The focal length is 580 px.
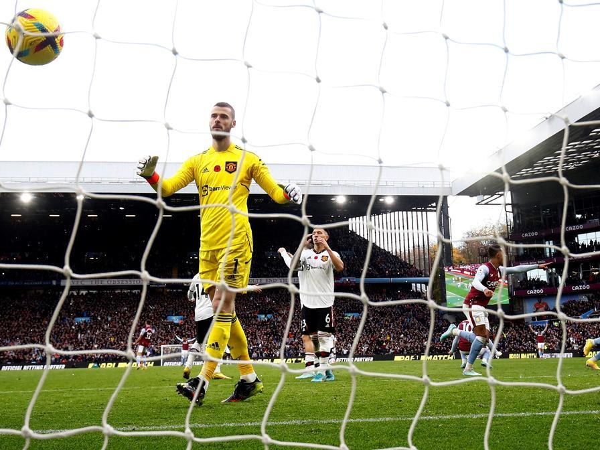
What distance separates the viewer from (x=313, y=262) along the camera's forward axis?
7.53m

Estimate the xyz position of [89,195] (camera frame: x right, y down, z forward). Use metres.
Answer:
(-1.03, -0.14, 2.83)

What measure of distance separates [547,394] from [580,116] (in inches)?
643

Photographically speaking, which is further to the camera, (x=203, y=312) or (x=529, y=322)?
(x=529, y=322)

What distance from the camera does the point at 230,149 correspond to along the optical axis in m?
4.46

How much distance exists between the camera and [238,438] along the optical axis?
2462mm

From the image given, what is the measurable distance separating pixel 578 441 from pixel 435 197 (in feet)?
92.6

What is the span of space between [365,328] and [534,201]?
590 inches

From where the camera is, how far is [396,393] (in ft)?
16.7

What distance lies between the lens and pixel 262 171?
440 centimetres

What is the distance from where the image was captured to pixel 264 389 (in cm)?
591

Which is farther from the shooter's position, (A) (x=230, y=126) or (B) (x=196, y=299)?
(B) (x=196, y=299)

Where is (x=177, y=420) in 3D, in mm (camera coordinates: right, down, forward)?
(-825, 1317, 3893)

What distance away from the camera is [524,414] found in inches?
155

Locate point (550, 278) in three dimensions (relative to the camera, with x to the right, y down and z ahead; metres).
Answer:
(15.49, 3.34, 35.96)

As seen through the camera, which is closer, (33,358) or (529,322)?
(33,358)

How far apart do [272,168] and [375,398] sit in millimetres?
25298

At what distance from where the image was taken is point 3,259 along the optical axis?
32.1 m

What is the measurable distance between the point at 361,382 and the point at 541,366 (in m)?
5.71

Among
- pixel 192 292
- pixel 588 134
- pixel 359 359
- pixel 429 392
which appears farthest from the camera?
pixel 359 359

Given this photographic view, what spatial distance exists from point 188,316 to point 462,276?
14.6 metres

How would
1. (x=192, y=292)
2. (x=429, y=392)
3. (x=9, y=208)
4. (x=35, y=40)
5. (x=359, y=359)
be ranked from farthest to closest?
(x=9, y=208), (x=359, y=359), (x=192, y=292), (x=429, y=392), (x=35, y=40)

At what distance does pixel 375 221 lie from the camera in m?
39.0
